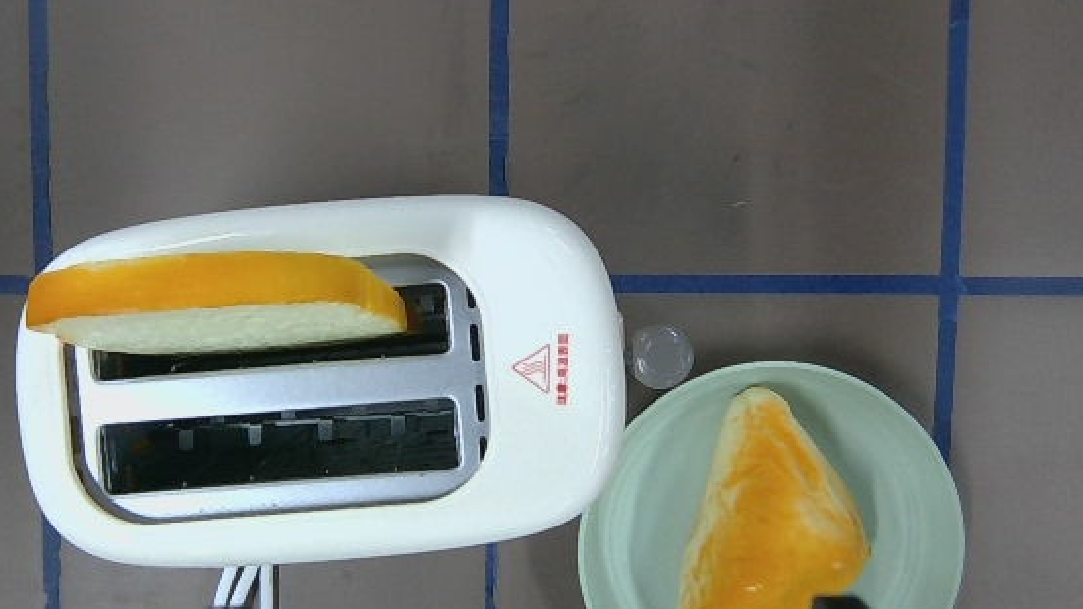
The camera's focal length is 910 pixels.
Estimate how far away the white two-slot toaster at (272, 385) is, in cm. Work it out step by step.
Real size ≈ 22.0 cm
Edge pixels: (17, 409), (622, 354)
Size in pixels = sqrt((622 - 17)^2 + (409 - 354)^2) = 607 px
Depth = focal length * real size / size in pixels = 910 * 22.0 / 607 = 33.0 cm
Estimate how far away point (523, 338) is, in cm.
32.3
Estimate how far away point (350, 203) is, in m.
0.333
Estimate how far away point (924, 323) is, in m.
0.487
